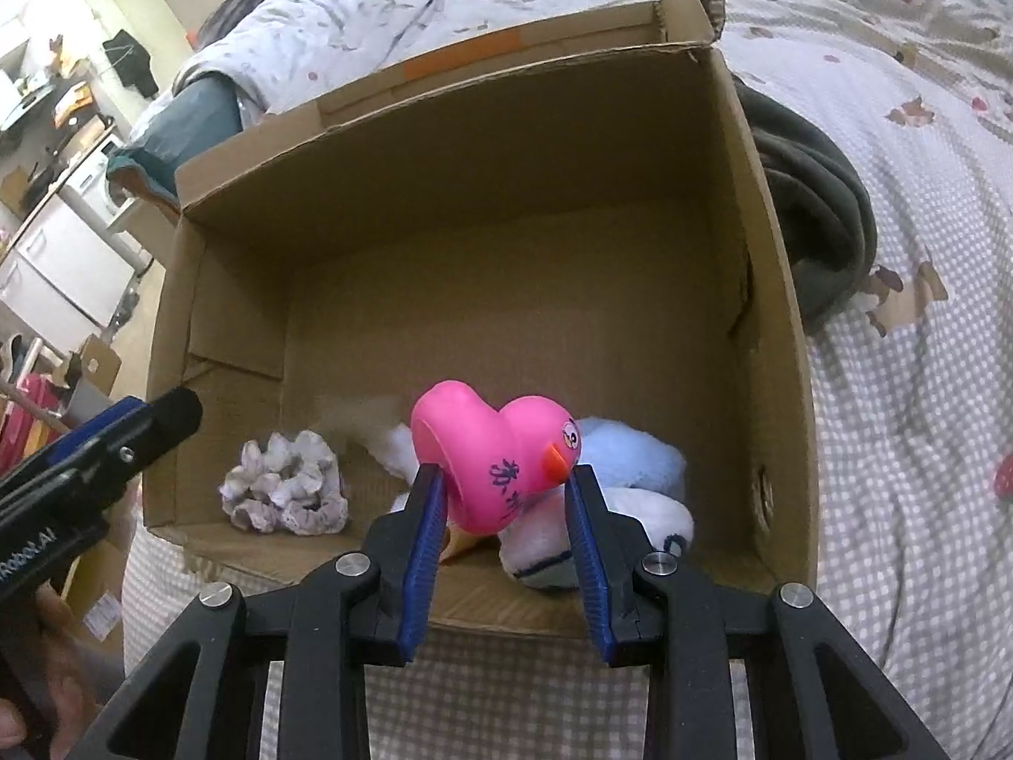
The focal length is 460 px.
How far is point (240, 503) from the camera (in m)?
0.208
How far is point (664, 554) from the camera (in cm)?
8.0
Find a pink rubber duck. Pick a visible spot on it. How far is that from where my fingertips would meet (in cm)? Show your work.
Where the fingertips would meet: pixel (512, 489), depth ≈ 12.9 cm
Pink rubber duck: pixel (501, 457), depth ≈ 11.4 cm
Ahead = object depth − fingertip depth = 11.4 − 12.9 = -1.5 cm
Right of the fingertips ≈ -0.3 cm
Down from the fingertips ≈ -1.3 cm
Total distance = √(ahead² + right² + down²) = √((-1.5)² + (-0.3)² + (-1.3)²) = 2.0 cm
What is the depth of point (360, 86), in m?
0.315
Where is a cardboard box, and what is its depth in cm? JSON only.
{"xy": [563, 228], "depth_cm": 23.7}
